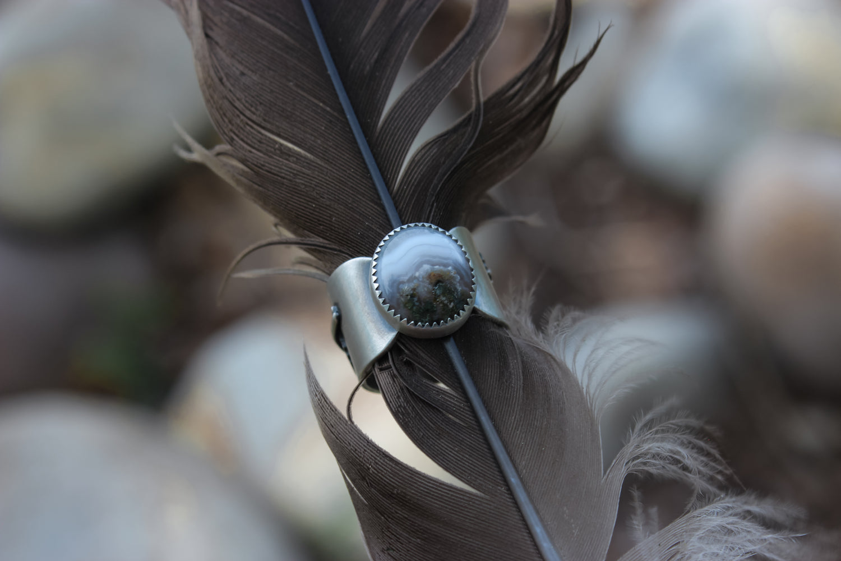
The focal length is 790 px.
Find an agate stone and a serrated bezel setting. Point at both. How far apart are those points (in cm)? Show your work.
Agate stone: pixel (423, 275), depth ≈ 9.1 cm
Serrated bezel setting: pixel (406, 322), depth ≈ 9.2 cm
Offset in the image plane ≈ 0.6 cm
Depth offset = 9.2 - 9.1 = 0.1 cm
Straight-line distance = √(offset in the image plane² + depth offset²) = √(0.6² + 0.1²) = 0.6 cm
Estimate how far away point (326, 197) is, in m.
0.10
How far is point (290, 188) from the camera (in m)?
0.10
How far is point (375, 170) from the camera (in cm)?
10.2
